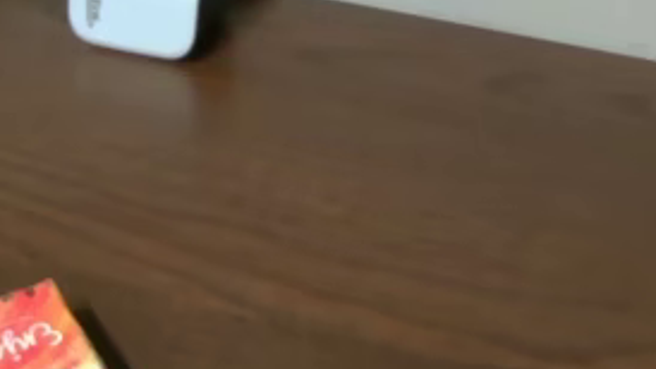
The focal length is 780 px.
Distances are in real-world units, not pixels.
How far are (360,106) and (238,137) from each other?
0.276 feet

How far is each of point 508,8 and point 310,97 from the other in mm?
203

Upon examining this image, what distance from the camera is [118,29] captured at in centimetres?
50.5

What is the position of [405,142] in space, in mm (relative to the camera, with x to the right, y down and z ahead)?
(46, -25, 454)

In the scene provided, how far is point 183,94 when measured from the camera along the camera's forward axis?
1.564ft

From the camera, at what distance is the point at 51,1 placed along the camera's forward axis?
0.571 meters

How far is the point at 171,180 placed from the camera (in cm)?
40.5

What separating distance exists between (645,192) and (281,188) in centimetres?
20.5

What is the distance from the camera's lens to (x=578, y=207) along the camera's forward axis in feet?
1.367

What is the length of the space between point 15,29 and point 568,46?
0.401m

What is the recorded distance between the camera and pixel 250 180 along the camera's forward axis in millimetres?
411

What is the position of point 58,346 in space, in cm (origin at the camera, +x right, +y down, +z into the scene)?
(-9.0, 5.3, 27.2)

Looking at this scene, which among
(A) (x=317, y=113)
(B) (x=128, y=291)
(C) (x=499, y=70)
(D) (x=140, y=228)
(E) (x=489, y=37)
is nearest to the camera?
(B) (x=128, y=291)

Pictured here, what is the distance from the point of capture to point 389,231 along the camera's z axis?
1.269 ft

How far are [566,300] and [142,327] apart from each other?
0.186 metres

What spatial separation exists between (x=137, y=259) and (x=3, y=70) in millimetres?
199

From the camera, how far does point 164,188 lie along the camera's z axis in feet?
1.316

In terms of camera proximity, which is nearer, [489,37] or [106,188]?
[106,188]

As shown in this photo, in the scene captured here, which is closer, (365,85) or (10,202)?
(10,202)

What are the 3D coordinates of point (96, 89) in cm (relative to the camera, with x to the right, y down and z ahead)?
(-13.9, -5.8, 47.3)

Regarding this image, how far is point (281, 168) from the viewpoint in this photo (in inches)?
16.67

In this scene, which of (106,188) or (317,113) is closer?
(106,188)

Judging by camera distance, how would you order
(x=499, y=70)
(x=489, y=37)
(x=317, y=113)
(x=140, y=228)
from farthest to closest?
(x=489, y=37) > (x=499, y=70) > (x=317, y=113) > (x=140, y=228)
